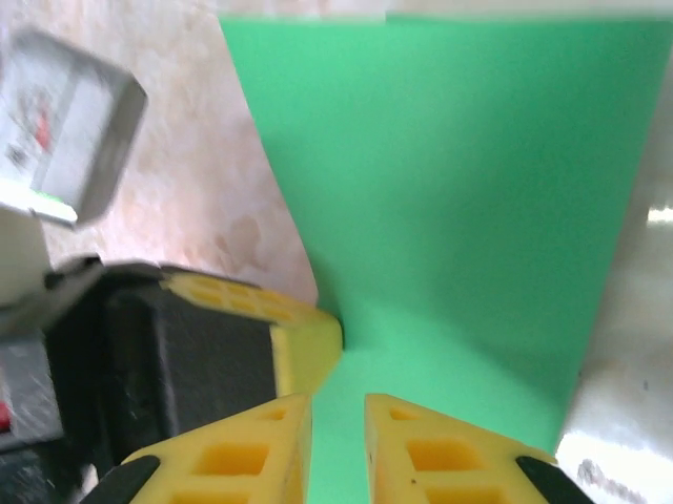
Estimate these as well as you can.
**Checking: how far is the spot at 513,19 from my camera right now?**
Depth: 105 mm.

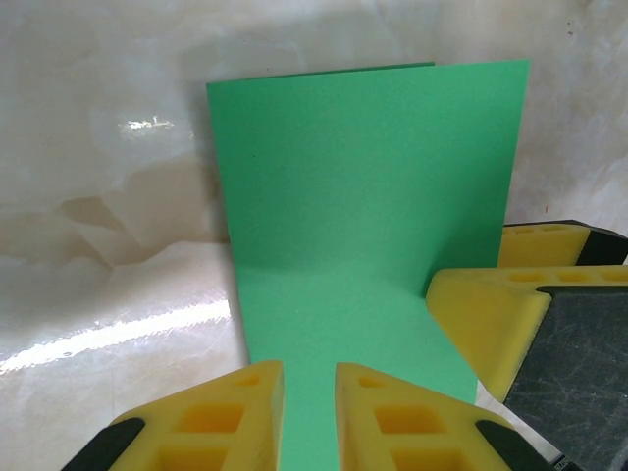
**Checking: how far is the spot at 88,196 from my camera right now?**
Depth: 95 mm.

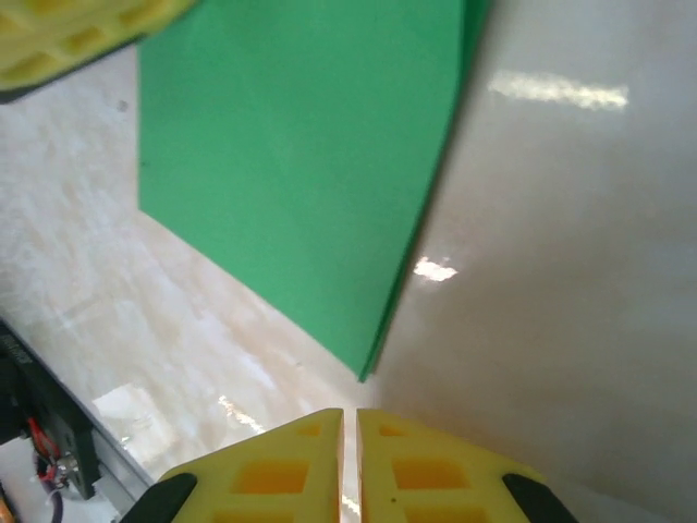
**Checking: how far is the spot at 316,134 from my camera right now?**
Depth: 85 mm.

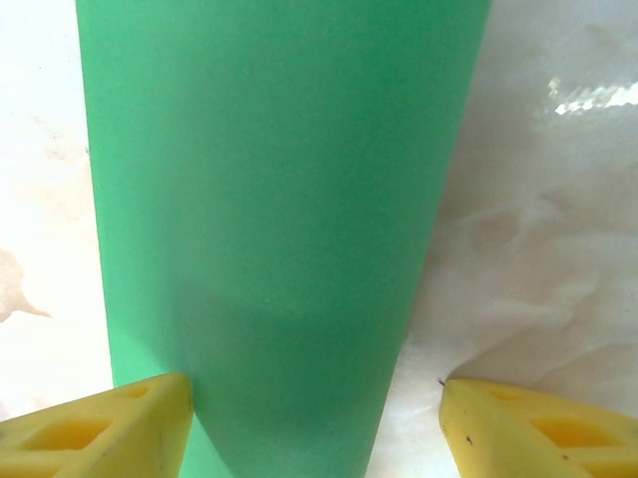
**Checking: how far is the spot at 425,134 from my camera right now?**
Depth: 71 mm.

